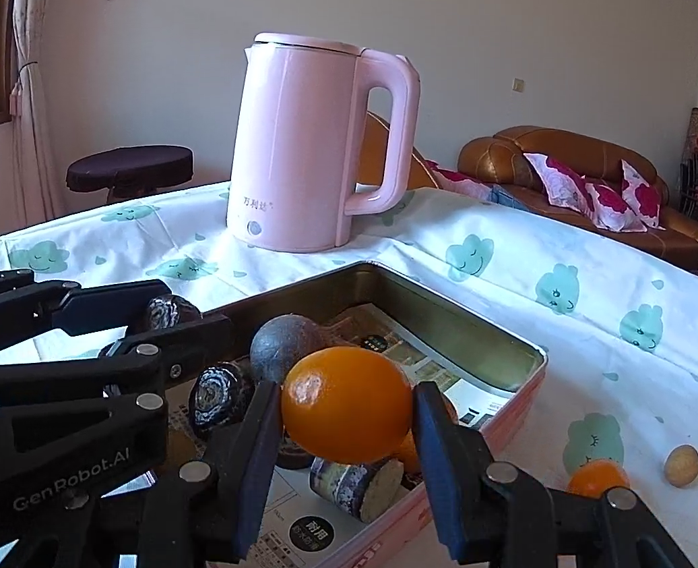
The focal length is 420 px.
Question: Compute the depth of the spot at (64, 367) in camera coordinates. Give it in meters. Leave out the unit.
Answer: 0.090

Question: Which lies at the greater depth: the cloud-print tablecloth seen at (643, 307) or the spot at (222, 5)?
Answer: spot at (222, 5)

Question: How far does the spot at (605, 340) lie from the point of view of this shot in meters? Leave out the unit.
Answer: 0.311

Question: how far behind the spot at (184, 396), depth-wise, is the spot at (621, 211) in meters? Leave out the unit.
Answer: 1.859

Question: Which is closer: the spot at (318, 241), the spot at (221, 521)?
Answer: spot at (221, 521)

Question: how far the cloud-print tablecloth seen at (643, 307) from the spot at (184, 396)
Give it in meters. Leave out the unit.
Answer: 0.380

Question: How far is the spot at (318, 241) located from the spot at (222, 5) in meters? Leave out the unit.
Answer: 2.022

